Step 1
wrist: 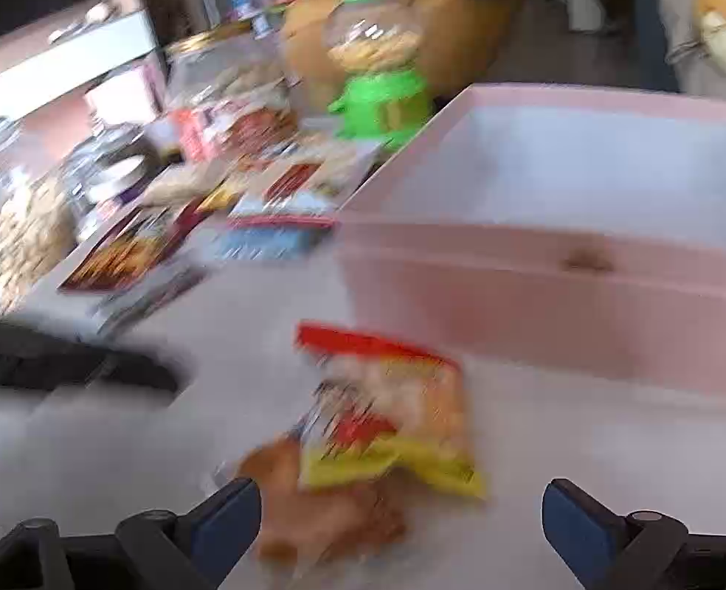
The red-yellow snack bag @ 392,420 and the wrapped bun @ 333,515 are 4.0 cm apart.
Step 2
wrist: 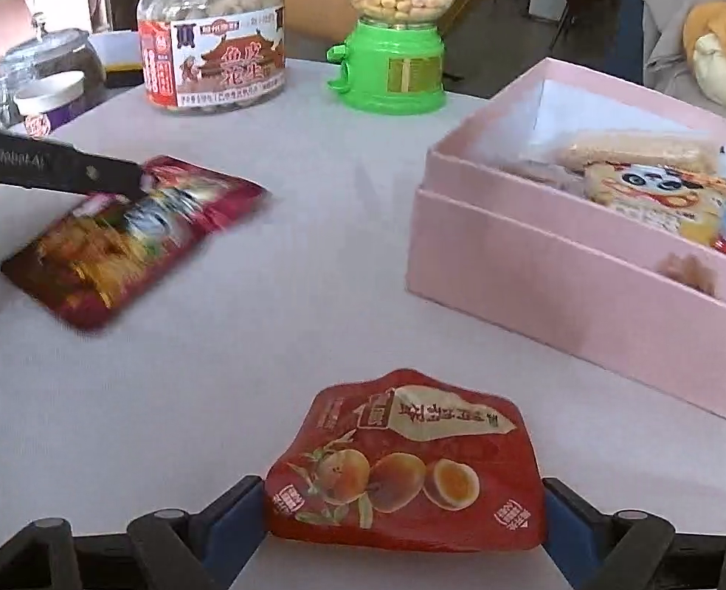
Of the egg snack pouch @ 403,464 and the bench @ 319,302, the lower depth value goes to the egg snack pouch.
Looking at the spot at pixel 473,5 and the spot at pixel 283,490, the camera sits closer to the spot at pixel 283,490.
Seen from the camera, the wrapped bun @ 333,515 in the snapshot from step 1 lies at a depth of 17.0 cm.
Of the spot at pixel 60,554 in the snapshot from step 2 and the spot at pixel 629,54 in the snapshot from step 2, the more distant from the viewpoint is the spot at pixel 629,54 in the snapshot from step 2.
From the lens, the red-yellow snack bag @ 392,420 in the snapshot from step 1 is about 19.0 cm away.
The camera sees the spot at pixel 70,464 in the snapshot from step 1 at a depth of 24.0 cm.
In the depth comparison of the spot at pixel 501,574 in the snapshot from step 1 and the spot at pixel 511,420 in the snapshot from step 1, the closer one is the spot at pixel 501,574 in the snapshot from step 1.
